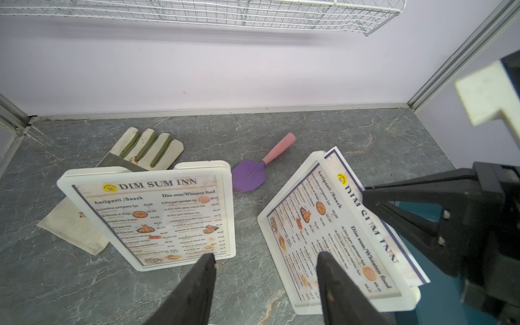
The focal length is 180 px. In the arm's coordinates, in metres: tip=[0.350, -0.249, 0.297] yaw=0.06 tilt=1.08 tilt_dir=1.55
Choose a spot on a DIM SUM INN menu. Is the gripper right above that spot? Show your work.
DIM SUM INN menu: at (163, 213)
Going straight down, the gripper lands at: (239, 285)
Error right in the picture ≈ -0.106 m
Error up in the picture ≈ 0.066 m
Picture right, in the arm's axes = (cos(yaw), sin(yaw)) = (cos(0.06), sin(0.06)) = (0.998, 0.060)
Picture up, in the arm's axes = (-sin(yaw), cos(yaw)) = (-0.060, 0.998)
Move = error right × picture right + error up × picture up = -0.106 × (0.998, 0.060) + 0.066 × (-0.060, 0.998) = (-0.110, 0.060) m
Target = tip + move = (0.350, -0.249) + (-0.110, 0.060) = (0.240, -0.189) m
Length of the move = √((-0.110)² + 0.060²) = 0.125 m
Lined up (within 0.02 m)? 0.125 ≥ 0.02, so no
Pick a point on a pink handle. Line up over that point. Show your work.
Pink handle: at (289, 139)
Going straight down, the gripper lands at: (239, 285)
Error right in the picture ≈ 0.108 m
Error up in the picture ≈ 0.298 m
Picture right, in the arm's axes = (cos(yaw), sin(yaw)) = (cos(0.06), sin(0.06)) = (0.998, 0.060)
Picture up, in the arm's axes = (-sin(yaw), cos(yaw)) = (-0.060, 0.998)
Move = error right × picture right + error up × picture up = 0.108 × (0.998, 0.060) + 0.298 × (-0.060, 0.998) = (0.090, 0.304) m
Target = tip + move = (0.350, -0.249) + (0.090, 0.304) = (0.440, 0.055) m
Length of the move = √(0.090² + 0.304²) = 0.317 m
Already lined up (within 0.02 m)? 0.317 ≥ 0.02, so no
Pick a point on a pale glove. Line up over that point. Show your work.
Pale glove: at (139, 152)
Going straight down, the gripper lands at: (239, 285)
Error right in the picture ≈ -0.251 m
Error up in the picture ≈ 0.245 m
Picture right, in the arm's axes = (cos(yaw), sin(yaw)) = (cos(0.06), sin(0.06)) = (0.998, 0.060)
Picture up, in the arm's axes = (-sin(yaw), cos(yaw)) = (-0.060, 0.998)
Move = error right × picture right + error up × picture up = -0.251 × (0.998, 0.060) + 0.245 × (-0.060, 0.998) = (-0.265, 0.229) m
Target = tip + move = (0.350, -0.249) + (-0.265, 0.229) = (0.085, -0.020) m
Length of the move = √((-0.265)² + 0.229²) = 0.350 m
Already lined up (within 0.02 m)? 0.350 ≥ 0.02, so no
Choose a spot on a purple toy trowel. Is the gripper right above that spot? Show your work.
Purple toy trowel: at (248, 174)
Going straight down, the gripper lands at: (239, 285)
Error right in the picture ≈ 0.007 m
Error up in the picture ≈ 0.210 m
Picture right, in the arm's axes = (cos(yaw), sin(yaw)) = (cos(0.06), sin(0.06)) = (0.998, 0.060)
Picture up, in the arm's axes = (-sin(yaw), cos(yaw)) = (-0.060, 0.998)
Move = error right × picture right + error up × picture up = 0.007 × (0.998, 0.060) + 0.210 × (-0.060, 0.998) = (-0.006, 0.210) m
Target = tip + move = (0.350, -0.249) + (-0.006, 0.210) = (0.344, -0.039) m
Length of the move = √((-0.006)² + 0.210²) = 0.210 m
Lined up (within 0.02 m)? 0.210 ≥ 0.02, so no
